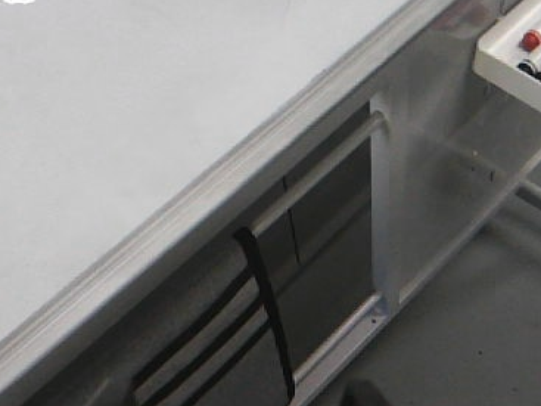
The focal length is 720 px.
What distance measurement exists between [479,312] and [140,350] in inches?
34.86

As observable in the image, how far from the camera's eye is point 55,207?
1.072 feet

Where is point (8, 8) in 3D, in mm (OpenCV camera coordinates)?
(-111, -82, 306)

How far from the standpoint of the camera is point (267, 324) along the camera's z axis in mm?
555

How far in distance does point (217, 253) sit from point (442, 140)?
26.5 centimetres

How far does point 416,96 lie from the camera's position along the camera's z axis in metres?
0.550

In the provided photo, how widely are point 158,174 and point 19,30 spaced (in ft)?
0.297

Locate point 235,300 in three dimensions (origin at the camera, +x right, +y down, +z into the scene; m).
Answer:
(-0.025, 0.067, 0.500)

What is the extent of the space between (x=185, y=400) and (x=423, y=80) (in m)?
0.293

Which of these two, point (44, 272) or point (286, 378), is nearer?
point (44, 272)

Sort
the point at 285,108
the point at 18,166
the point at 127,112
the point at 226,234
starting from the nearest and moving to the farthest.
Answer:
the point at 18,166 < the point at 127,112 < the point at 285,108 < the point at 226,234

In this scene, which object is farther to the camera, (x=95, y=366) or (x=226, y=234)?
(x=226, y=234)

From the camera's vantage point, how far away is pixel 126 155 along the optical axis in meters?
0.342

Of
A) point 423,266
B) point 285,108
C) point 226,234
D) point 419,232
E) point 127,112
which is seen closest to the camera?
point 127,112

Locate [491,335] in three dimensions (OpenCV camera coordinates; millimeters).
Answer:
(358, 216, 1197)

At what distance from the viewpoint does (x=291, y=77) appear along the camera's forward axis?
38.6 cm

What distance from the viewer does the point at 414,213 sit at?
67.9cm

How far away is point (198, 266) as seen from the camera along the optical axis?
0.459 m

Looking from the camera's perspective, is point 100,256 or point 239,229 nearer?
point 100,256

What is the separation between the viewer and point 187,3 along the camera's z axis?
349mm

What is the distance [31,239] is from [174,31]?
0.118m

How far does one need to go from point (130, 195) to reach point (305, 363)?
40.9 centimetres

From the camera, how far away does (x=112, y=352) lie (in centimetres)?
43.9
